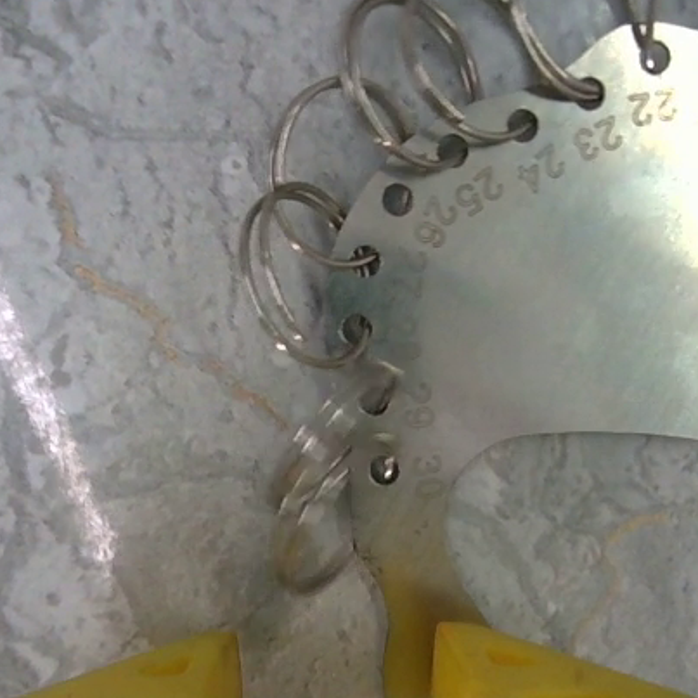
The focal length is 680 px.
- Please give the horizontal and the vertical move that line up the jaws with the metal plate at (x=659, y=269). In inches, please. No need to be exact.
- Shift it 2 inches to the right and 2 inches up.
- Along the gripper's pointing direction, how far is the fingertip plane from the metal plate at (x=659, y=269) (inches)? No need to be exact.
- 1 inch ahead.
